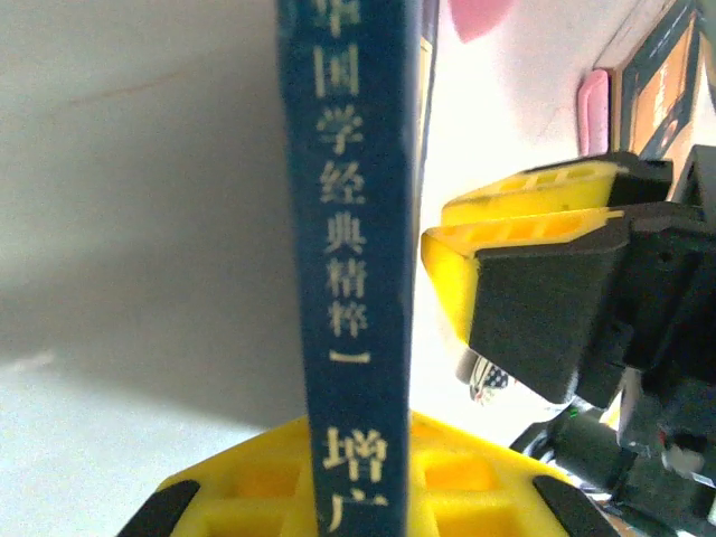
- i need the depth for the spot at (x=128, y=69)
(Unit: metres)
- 0.092 metres
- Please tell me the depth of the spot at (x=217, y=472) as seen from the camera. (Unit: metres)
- 0.066 metres
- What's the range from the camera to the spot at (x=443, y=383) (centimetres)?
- 24.5 centimetres
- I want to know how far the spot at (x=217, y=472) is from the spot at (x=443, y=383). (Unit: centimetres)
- 19.5 centimetres
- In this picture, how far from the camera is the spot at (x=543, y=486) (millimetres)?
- 61 millimetres
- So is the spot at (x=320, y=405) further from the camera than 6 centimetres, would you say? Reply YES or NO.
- NO
